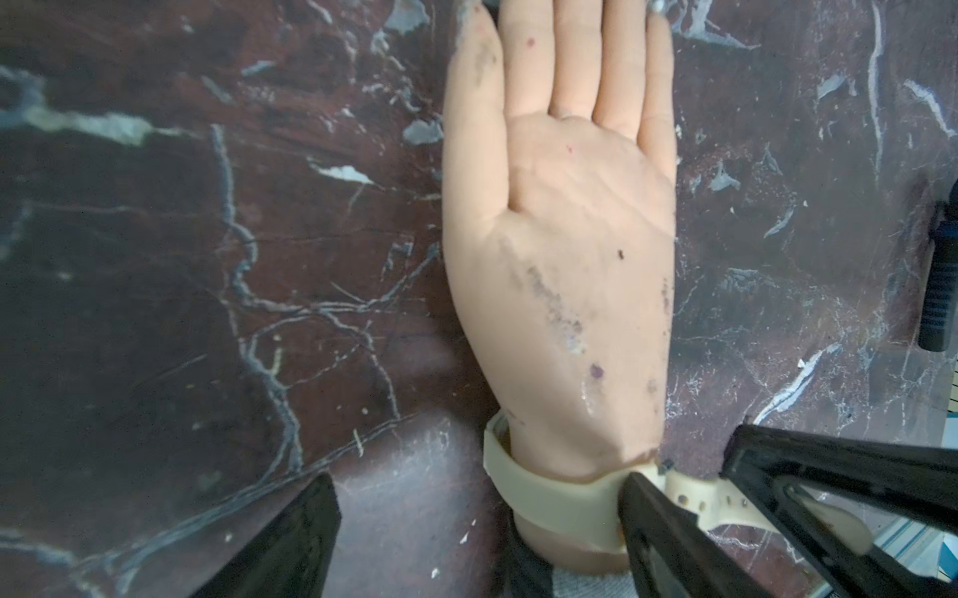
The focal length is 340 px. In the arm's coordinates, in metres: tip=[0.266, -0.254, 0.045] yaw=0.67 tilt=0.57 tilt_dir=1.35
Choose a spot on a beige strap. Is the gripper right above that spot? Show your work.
Beige strap: at (574, 509)
Spot straight below the gripper: (440, 436)
Gap right in the image ≈ 0.024 m
Gap up in the image ≈ -0.005 m
Image right, in the arm's axes = (cos(yaw), sin(yaw)) = (cos(0.67), sin(0.67)) = (0.784, 0.621)
Image up, in the arm's axes = (-sin(yaw), cos(yaw)) = (-0.621, 0.784)
Move = gap right × image right + gap up × image up = 0.024 × (0.784, 0.621) + (-0.005) × (-0.621, 0.784) = (0.022, 0.011) m
Goal = tip + move = (0.266, -0.254) + (0.022, 0.011) = (0.288, -0.243) m
Length of the move = √(0.022² + 0.011²) = 0.025 m
Lined up (within 0.02 m)? 0.025 ≥ 0.02, so no
